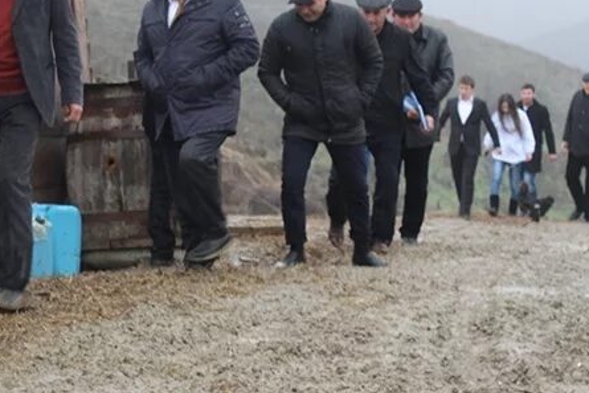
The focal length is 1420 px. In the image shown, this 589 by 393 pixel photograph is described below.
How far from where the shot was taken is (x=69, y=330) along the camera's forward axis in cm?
731

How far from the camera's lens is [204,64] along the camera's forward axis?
928 centimetres

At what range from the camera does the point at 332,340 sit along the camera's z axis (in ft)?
23.6

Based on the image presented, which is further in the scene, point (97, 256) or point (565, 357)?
point (97, 256)

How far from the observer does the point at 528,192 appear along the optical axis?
19.0 metres

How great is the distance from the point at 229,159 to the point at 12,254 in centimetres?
1533

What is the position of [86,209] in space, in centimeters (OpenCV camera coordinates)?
(-151, 10, 1032)

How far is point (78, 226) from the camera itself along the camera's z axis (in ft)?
32.5

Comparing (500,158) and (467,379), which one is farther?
(500,158)

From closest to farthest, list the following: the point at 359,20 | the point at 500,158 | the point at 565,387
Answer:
the point at 565,387, the point at 359,20, the point at 500,158

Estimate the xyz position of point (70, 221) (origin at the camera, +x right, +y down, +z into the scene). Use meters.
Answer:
(-1.55, 0.17, 9.83)

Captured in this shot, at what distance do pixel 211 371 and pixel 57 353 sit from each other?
31.1 inches

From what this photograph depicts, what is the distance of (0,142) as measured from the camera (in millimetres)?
7820

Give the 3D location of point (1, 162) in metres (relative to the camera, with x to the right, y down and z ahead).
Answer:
(-1.60, -0.19, 7.75)

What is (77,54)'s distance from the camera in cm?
796

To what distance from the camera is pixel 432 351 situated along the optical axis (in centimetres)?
709

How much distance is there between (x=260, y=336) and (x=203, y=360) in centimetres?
64

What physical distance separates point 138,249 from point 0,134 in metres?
2.66

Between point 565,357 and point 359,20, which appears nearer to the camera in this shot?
point 565,357

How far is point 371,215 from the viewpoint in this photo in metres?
11.1

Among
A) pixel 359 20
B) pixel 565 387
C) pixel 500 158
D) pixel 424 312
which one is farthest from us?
pixel 500 158

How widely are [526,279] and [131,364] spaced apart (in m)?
4.29

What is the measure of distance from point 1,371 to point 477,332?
264 cm
